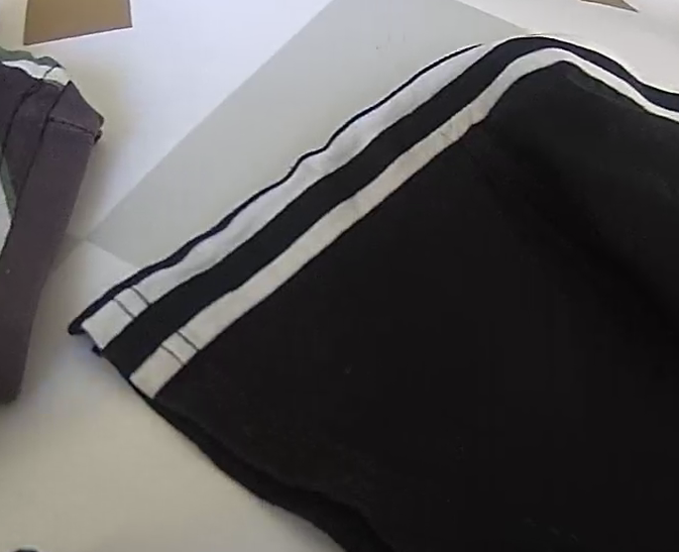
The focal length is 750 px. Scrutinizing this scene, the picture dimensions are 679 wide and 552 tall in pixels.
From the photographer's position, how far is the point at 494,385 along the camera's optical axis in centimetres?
18.6

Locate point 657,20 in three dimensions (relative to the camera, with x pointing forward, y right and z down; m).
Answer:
(0.361, 0.168, -0.140)

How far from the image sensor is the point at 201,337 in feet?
0.617

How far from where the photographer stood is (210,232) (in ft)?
0.688

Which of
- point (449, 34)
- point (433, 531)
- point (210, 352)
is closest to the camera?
point (433, 531)

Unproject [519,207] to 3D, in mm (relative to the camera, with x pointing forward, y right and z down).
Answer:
(221, 54, -21)

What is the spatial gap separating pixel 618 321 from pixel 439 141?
0.254 feet

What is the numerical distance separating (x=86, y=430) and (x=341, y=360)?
0.214ft

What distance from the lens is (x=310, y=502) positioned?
6.51 inches

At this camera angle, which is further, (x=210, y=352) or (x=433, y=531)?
(x=210, y=352)

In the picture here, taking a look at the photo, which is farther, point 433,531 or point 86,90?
point 86,90

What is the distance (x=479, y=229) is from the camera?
21.5 centimetres

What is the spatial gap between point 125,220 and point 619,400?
0.146 meters

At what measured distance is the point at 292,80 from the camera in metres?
0.262

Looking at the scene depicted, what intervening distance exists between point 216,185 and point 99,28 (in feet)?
0.324

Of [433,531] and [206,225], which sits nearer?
[433,531]

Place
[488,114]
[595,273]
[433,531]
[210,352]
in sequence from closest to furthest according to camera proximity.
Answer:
[433,531] → [210,352] → [595,273] → [488,114]

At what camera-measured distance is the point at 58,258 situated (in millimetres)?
202

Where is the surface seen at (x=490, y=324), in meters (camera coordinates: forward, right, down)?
(0.197, 0.040, 0.012)

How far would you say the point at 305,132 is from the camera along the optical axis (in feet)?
0.807

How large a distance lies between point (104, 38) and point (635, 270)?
0.670ft

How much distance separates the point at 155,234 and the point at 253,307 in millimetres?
40

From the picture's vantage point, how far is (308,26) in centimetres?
28.5
